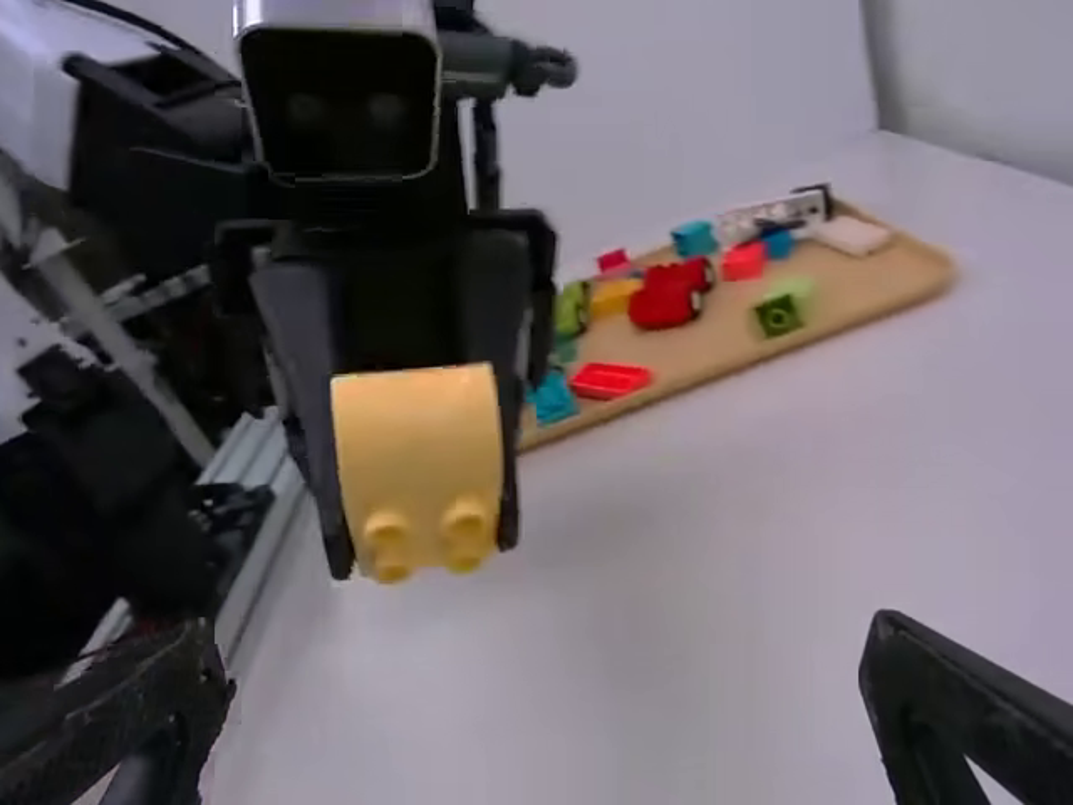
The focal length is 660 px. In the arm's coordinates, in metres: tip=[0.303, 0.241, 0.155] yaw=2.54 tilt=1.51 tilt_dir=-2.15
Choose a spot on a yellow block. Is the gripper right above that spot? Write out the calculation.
Yellow block: at (416, 440)
Spot straight below the gripper: below the image
Offset right in the image ≈ -0.017 m
Offset up in the image ≈ 0.038 m
Image right, in the arm's axes = (cos(yaw), sin(yaw)) = (cos(2.54), sin(2.54)) = (-0.824, 0.566)
Image up, in the arm's axes = (-sin(yaw), cos(yaw)) = (-0.566, -0.824)
Move = offset right * image right + offset up * image up = -0.017 * (-0.824, 0.566) + 0.038 * (-0.566, -0.824) = (-0.007, -0.041) m
Target = tip + move = (0.303, 0.241) + (-0.007, -0.041) = (0.296, 0.200) m
Length of the move = sqrt((-0.007)^2 + (-0.041)^2) = 0.042 m
Lined up (within 0.02 m)? 0.042 >= 0.02, so no
